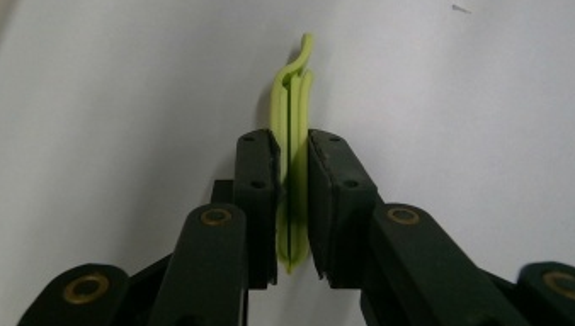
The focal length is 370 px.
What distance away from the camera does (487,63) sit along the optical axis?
0.377 feet

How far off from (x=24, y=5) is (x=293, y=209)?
0.117 metres

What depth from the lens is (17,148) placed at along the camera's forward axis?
4.49 inches

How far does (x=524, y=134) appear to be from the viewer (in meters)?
0.112

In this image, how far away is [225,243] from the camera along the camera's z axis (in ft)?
0.208

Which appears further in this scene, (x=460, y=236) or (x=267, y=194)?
(x=460, y=236)

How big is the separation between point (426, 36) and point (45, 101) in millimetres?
124

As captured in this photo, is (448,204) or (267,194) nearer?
(267,194)

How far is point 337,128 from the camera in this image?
0.113 m

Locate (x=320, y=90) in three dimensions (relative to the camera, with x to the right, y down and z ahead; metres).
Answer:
(0.010, -0.022, 0.115)

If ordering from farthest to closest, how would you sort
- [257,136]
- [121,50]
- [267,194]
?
[121,50]
[257,136]
[267,194]

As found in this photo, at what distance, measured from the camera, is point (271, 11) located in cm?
11.8

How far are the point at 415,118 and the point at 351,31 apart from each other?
34 millimetres

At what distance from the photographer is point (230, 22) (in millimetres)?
118

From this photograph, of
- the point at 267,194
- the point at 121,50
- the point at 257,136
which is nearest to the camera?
the point at 267,194

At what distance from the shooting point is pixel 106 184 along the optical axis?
0.112 meters

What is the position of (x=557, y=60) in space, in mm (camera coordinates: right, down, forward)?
(80, -31, 115)

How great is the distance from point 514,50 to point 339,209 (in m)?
0.083

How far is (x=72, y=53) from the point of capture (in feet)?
0.386

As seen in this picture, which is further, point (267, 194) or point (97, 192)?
point (97, 192)

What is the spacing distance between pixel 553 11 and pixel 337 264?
105 millimetres

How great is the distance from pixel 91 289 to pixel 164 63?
0.081 m

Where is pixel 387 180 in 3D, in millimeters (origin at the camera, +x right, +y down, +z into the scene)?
(29, 5, 111)
